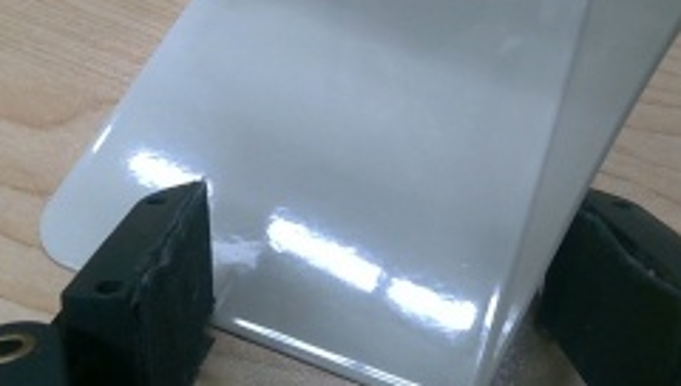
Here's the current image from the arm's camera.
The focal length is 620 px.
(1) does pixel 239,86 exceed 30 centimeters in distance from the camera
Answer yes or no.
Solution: No
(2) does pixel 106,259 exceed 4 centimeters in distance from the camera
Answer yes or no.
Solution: Yes
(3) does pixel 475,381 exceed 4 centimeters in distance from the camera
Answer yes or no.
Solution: Yes
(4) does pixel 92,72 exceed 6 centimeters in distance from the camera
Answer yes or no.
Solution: Yes
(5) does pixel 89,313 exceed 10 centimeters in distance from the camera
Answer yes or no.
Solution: No
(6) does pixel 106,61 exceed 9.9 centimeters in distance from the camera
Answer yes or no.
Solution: Yes
